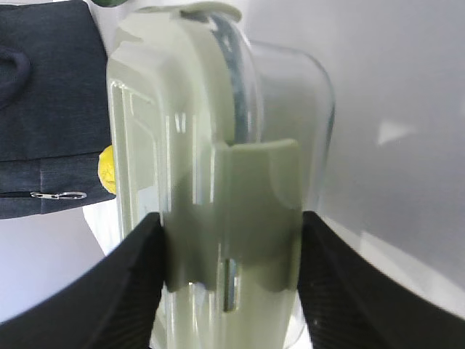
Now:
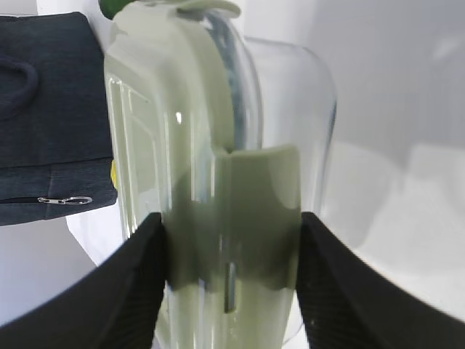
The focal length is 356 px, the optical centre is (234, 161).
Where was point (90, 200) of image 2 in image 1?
[84, 195]
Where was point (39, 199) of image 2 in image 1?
[32, 194]
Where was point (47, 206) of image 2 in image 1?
[41, 201]
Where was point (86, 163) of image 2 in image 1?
[77, 157]
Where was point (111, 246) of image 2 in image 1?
[117, 240]
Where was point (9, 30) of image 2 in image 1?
[7, 18]
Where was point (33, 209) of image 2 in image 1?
[27, 203]
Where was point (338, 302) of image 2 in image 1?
on the gripper
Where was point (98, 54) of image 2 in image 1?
[97, 44]
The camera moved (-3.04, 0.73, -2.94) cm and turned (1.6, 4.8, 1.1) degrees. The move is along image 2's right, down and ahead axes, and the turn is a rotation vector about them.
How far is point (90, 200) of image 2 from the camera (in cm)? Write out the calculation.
In image 1: (84, 195)
Lens distortion: small
Without the rotation = (84, 195) rotated by (-1.6, -4.8, -1.1) degrees = (48, 210)
Parallax in x = 48 - 90 = -42 px
Pixels from centre = 48 - 234 = -186 px
Depth = (focal length × move right - pixels from centre × move ahead) / parallax = (356 × (-3.04) - (-186) × (-2.94)) / (-42) = (-1082.24 - 546.84) / (-42) = -1629.08 / (-42) = 38.8 cm
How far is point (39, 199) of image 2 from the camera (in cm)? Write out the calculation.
In image 1: (32, 194)
Lens distortion: small
Without the rotation = (32, 194) rotated by (-1.6, -4.8, -1.1) degrees = (-9, 211)
Parallax in x = -9 - 39 = -48 px
Pixels from centre = -9 - 234 = -243 px
Depth = (focal length × move right - pixels from centre × move ahead) / parallax = (356 × (-3.04) - (-243) × (-2.94)) / (-48) = (-1082.24 - 714.42) / (-48) = -1796.66 / (-48) = 37.4 cm
